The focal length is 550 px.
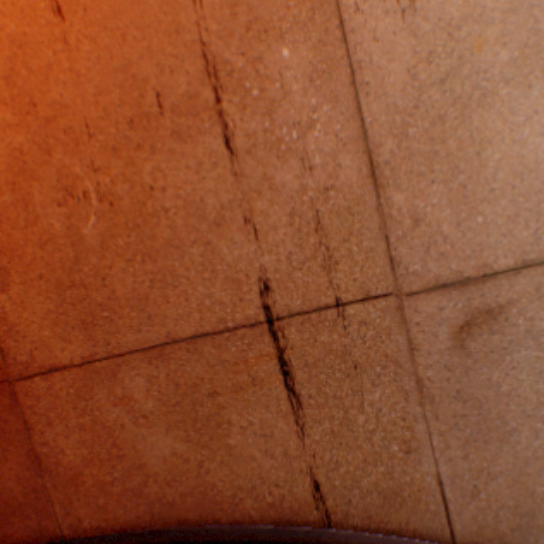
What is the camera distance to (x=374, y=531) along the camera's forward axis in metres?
1.86

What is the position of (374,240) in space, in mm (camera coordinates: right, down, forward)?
(347, -97, 1825)

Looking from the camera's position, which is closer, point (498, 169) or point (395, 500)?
point (498, 169)

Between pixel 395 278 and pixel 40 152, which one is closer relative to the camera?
pixel 395 278

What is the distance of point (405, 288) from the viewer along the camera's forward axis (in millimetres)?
1803

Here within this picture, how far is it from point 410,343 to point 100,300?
43.9 inches

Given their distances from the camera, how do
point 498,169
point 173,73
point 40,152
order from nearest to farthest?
point 498,169 < point 173,73 < point 40,152

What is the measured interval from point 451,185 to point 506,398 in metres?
0.73

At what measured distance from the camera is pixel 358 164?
6.00 ft

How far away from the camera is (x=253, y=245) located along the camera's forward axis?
6.32 ft

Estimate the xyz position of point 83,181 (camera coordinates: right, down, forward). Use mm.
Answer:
(-634, -294, 2070)

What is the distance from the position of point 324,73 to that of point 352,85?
0.10 meters

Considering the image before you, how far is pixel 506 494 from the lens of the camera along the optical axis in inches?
68.4

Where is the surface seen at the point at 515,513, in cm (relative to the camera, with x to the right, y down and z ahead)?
(85, 84, 173)

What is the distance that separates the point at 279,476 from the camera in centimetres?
194

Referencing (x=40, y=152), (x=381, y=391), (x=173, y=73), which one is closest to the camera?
(x=381, y=391)

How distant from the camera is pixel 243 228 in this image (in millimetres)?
1934

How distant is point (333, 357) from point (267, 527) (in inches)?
24.9

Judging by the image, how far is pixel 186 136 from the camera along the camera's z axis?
1.97m

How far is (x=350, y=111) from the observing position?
1831mm

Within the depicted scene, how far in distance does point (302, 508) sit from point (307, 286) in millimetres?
813

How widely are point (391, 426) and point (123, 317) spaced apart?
103 centimetres
